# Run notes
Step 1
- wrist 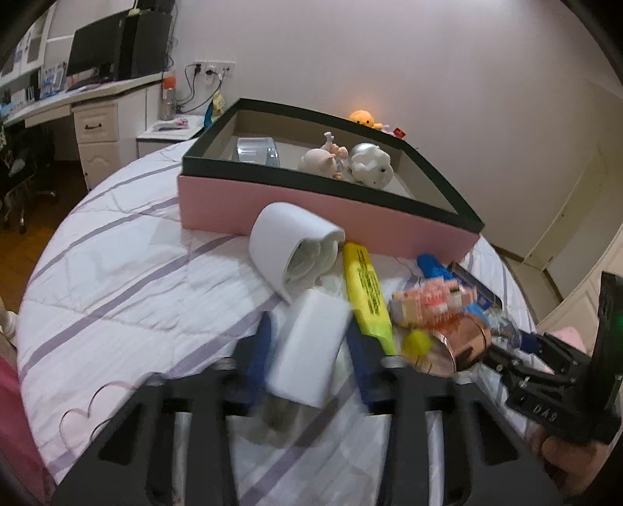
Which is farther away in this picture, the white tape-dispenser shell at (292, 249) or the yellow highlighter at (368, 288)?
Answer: The yellow highlighter.
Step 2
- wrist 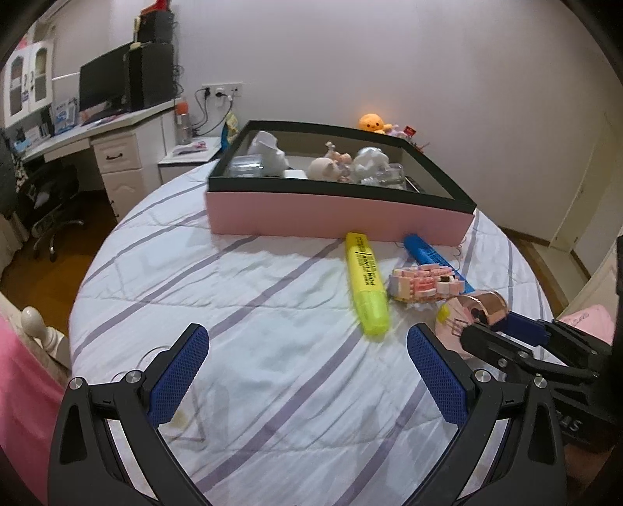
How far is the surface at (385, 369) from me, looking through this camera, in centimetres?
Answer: Its depth is about 13.6 cm.
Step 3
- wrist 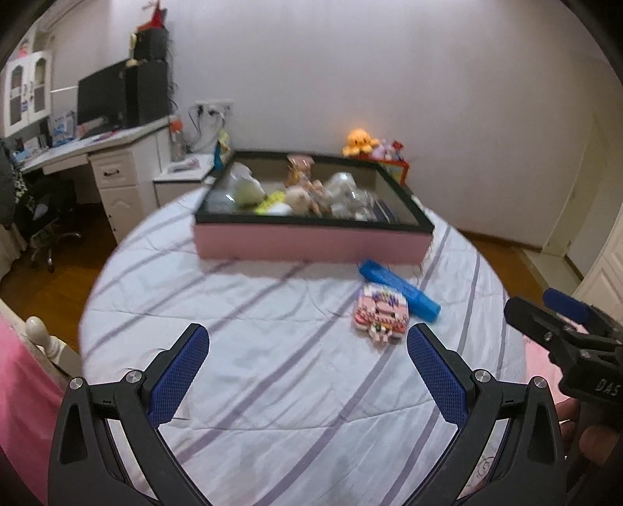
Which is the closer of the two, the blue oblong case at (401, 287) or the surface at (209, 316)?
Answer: The surface at (209, 316), I think.
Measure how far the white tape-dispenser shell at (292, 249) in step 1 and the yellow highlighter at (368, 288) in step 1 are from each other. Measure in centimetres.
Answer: It's about 6.3 cm.
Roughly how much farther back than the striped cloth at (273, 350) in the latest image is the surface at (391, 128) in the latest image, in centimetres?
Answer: The surface at (391, 128) in the latest image is 107.9 cm farther back.
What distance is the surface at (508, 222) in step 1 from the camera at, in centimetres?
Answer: 171.5 cm, roughly.
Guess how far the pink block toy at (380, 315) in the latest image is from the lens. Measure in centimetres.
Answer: Looks like 19.9 cm.
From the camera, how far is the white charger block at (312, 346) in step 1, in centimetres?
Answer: 9.9 cm or so.
